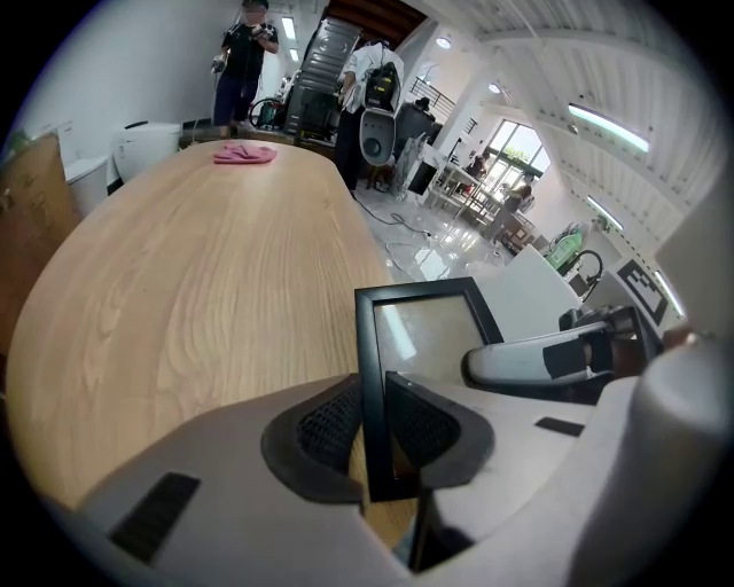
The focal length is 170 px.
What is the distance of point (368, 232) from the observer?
0.262m

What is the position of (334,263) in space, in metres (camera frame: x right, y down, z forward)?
(-0.040, -0.029, 0.186)

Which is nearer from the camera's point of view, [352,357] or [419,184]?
[352,357]

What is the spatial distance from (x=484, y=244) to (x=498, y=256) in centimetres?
32.1

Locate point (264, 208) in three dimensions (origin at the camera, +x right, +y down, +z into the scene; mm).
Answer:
(-146, -112, 202)

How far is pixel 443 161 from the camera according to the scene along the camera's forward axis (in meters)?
1.813

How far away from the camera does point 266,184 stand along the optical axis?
25.0 cm

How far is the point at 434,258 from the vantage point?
1.343 metres

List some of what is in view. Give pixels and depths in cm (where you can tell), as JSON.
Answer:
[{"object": "pink cloth", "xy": [246, 154], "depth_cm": 28.6}, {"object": "black rail", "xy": [374, 380]}]

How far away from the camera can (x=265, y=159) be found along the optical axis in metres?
0.315

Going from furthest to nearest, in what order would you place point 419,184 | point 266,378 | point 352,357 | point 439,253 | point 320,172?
point 419,184 → point 439,253 → point 320,172 → point 352,357 → point 266,378

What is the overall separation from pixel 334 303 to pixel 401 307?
5.9 centimetres

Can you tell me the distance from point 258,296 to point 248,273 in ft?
0.090

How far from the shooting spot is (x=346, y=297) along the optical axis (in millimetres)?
161

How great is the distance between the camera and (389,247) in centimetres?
116.2

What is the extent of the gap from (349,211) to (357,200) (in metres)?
1.434

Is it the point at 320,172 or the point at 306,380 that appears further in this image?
the point at 320,172

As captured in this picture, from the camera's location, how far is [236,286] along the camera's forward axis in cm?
12.2
